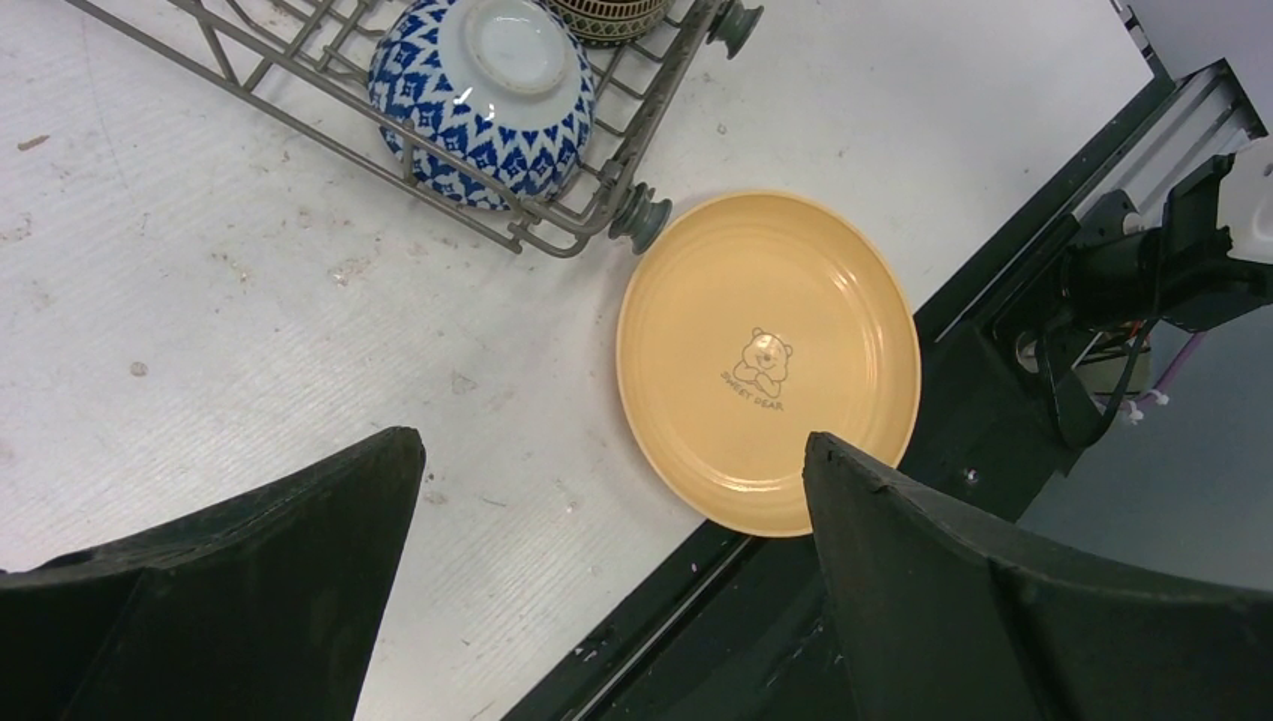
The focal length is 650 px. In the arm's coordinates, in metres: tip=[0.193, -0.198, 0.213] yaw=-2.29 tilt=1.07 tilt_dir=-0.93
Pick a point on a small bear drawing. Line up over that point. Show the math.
Small bear drawing: at (761, 367)
Spot straight below the gripper: (487, 452)
Gap right in the picture: about 0.161 m
Gap up in the picture: about 0.055 m
Picture right, in the arm's axes = (cos(yaw), sin(yaw)) = (cos(-2.29), sin(-2.29)) = (-0.659, -0.752)
Picture up, in the arm's axes = (-sin(yaw), cos(yaw)) = (0.752, -0.659)
Move = gap right * picture right + gap up * picture up = 0.161 * (-0.659, -0.752) + 0.055 * (0.752, -0.659) = (-0.065, -0.157) m
Target = tip + move = (0.193, -0.198) + (-0.065, -0.157) = (0.128, -0.355) m
Distance to move = sqrt((-0.065)^2 + (-0.157)^2) = 0.170 m
Lined up already (within 0.02 m)? 0.170 >= 0.02, so no
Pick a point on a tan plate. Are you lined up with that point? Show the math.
Tan plate: at (766, 326)
Spot straight below the gripper: (487, 452)
Gap right in the picture: about 0.164 m
Gap up in the picture: about 0.080 m
Picture right, in the arm's axes = (cos(yaw), sin(yaw)) = (cos(-2.29), sin(-2.29)) = (-0.659, -0.752)
Picture up, in the arm's axes = (-sin(yaw), cos(yaw)) = (0.752, -0.659)
Move = gap right * picture right + gap up * picture up = 0.164 * (-0.659, -0.752) + 0.080 * (0.752, -0.659) = (-0.048, -0.176) m
Target = tip + move = (0.193, -0.198) + (-0.048, -0.176) = (0.145, -0.374) m
Distance to move = sqrt((-0.048)^2 + (-0.176)^2) = 0.182 m
Lined up (within 0.02 m)? 0.182 >= 0.02, so no
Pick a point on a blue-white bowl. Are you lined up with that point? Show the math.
Blue-white bowl: at (479, 74)
Spot straight below the gripper: (487, 452)
Gap right in the picture: about -0.020 m
Gap up in the picture: about 0.167 m
Picture right, in the arm's axes = (cos(yaw), sin(yaw)) = (cos(-2.29), sin(-2.29)) = (-0.659, -0.752)
Picture up, in the arm's axes = (-sin(yaw), cos(yaw)) = (0.752, -0.659)
Move = gap right * picture right + gap up * picture up = -0.020 * (-0.659, -0.752) + 0.167 * (0.752, -0.659) = (0.139, -0.095) m
Target = tip + move = (0.193, -0.198) + (0.139, -0.095) = (0.332, -0.293) m
Distance to move = sqrt(0.139^2 + (-0.095)^2) = 0.168 m
Lined up (within 0.02 m)? 0.168 >= 0.02, so no
